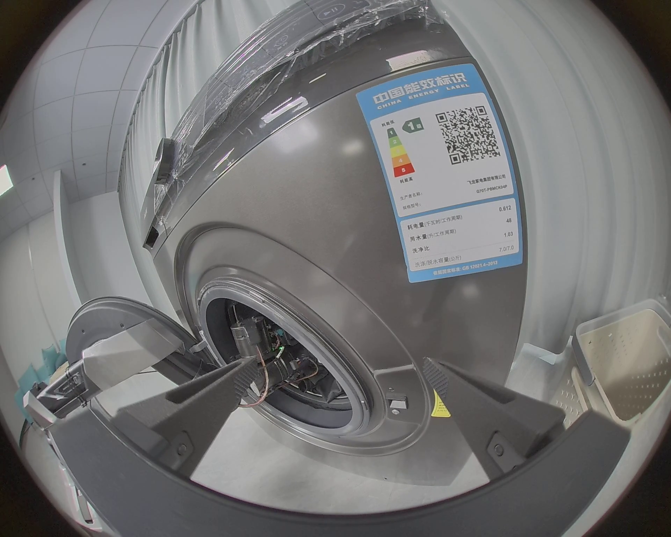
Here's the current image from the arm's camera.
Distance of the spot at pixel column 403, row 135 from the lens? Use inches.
The spot at pixel column 403, row 135 sits about 2.9 inches away.
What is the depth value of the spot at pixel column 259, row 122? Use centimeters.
9.6 centimeters or so.
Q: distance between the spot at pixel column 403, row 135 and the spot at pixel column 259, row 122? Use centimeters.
Best guess: 9.3 centimeters.
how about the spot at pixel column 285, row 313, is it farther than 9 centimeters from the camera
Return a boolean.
True
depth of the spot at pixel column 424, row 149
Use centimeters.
Close to 7.2 centimeters.
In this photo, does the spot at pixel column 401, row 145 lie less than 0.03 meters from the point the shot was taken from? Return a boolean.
False
